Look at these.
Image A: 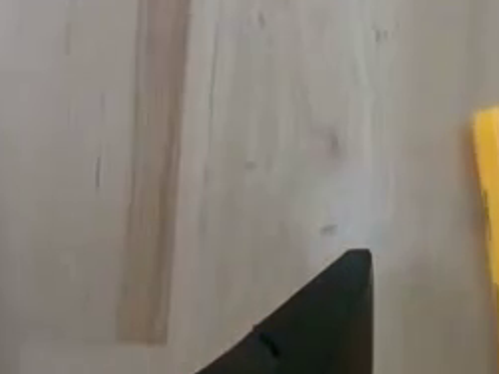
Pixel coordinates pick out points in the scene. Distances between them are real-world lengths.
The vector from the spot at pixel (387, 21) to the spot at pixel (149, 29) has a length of 0.056 metres.
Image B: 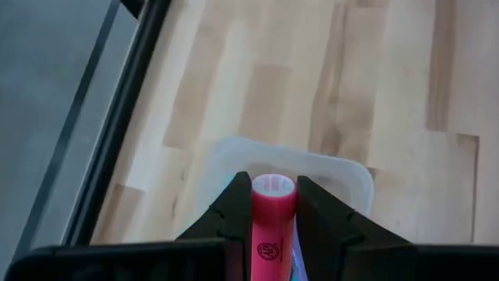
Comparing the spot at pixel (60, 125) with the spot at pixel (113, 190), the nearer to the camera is the spot at pixel (113, 190).
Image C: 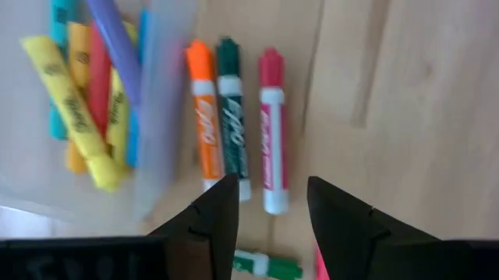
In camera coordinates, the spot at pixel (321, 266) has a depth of 0.201 metres.
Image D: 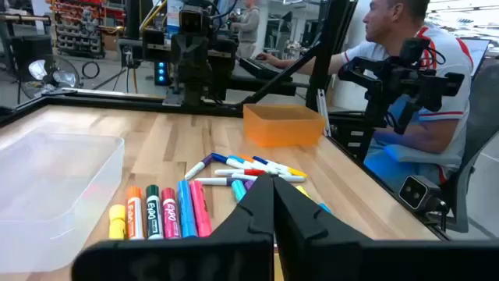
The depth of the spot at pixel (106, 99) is 0.723 metres.
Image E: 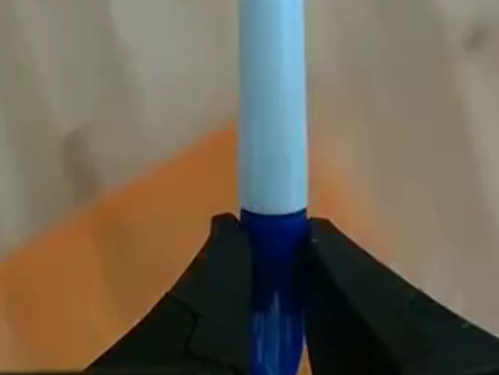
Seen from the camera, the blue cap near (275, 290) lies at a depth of 0.097 metres.
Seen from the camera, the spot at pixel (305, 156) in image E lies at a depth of 0.101 metres.
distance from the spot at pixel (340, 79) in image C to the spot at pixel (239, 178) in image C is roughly 0.105 metres
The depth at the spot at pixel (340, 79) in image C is 0.184 metres.
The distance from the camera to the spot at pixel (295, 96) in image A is 0.154 metres.
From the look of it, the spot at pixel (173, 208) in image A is 0.152 metres from the camera.
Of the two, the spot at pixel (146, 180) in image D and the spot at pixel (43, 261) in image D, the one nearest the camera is the spot at pixel (43, 261) in image D.
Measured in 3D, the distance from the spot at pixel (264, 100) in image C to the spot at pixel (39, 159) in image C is 0.197 metres.
